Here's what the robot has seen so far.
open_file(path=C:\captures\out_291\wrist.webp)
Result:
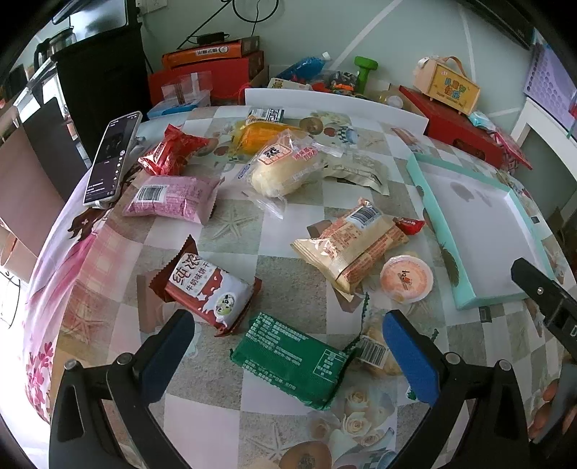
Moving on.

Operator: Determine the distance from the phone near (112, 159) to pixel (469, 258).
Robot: about 50.7 cm
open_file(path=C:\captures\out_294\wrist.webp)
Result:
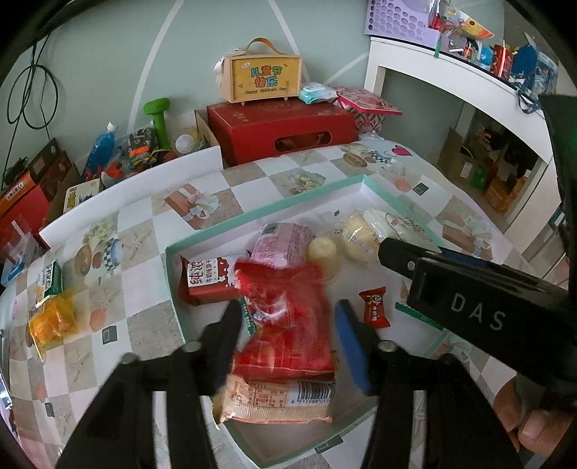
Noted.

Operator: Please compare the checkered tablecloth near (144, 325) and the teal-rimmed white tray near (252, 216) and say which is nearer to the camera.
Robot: the checkered tablecloth
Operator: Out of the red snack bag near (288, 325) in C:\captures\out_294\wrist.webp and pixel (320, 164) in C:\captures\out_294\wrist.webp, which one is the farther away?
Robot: pixel (320, 164) in C:\captures\out_294\wrist.webp
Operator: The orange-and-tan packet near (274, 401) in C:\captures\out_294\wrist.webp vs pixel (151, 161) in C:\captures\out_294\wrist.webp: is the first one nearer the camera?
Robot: yes
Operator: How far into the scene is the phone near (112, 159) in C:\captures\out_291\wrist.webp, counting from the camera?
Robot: about 23.2 cm
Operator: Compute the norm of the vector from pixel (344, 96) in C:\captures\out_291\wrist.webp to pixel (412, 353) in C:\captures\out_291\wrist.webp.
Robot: about 45.9 cm
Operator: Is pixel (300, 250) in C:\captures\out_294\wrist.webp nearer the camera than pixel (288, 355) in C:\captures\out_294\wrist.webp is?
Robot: no
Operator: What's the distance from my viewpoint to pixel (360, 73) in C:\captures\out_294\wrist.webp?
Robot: about 62.2 cm
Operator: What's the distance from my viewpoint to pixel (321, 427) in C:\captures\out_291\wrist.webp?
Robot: about 12.4 cm
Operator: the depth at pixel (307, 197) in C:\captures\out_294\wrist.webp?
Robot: about 28.2 cm
